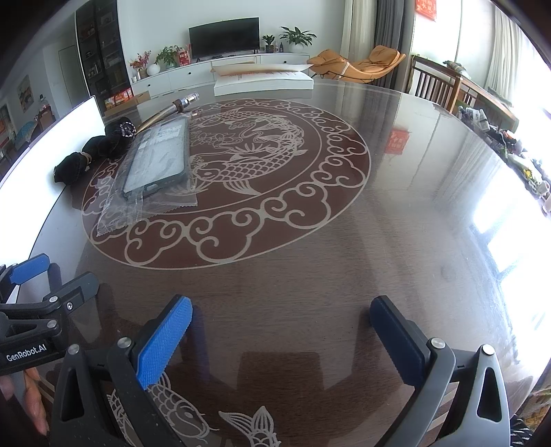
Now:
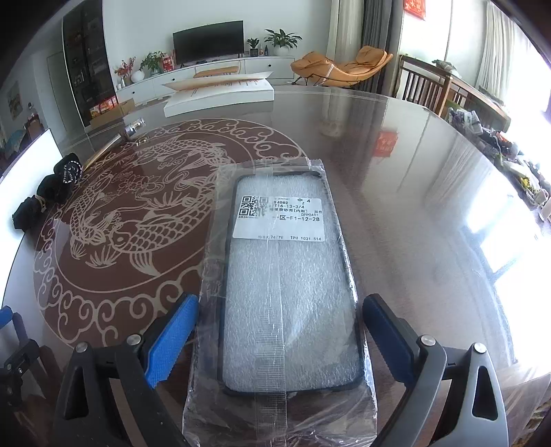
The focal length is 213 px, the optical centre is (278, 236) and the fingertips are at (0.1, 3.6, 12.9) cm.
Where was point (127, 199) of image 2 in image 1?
[205, 148]
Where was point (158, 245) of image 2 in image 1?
[253, 175]
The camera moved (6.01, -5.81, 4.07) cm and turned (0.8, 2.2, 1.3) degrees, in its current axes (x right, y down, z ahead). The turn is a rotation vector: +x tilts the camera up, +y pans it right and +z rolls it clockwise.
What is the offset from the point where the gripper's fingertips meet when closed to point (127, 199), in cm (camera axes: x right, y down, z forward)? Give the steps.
In image 1: (205, 148)
Lens distortion: too large to triangulate
Depth ~ 17.5 cm
Right of the camera ~ -15.4 cm
Down from the camera ~ -3.7 cm
From the fingertips = (right, down, depth) - fingertips = (-15.4, -3.7, 17.5) - (0.1, 3.6, 12.9) = (-15.5, -7.3, 4.6) cm
Would closing now pinch that exact spot? no
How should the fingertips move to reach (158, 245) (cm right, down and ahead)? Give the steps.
In image 1: (253, 175)
Lens distortion: too large to triangulate
Depth ~ 14.2 cm
Right of the camera ~ -9.0 cm
Down from the camera ~ 0.7 cm
From the fingertips = (right, down, depth) - fingertips = (-9.0, 0.7, 14.2) - (0.1, 3.6, 12.9) = (-9.1, -2.9, 1.3) cm
Would closing now pinch that exact spot? no
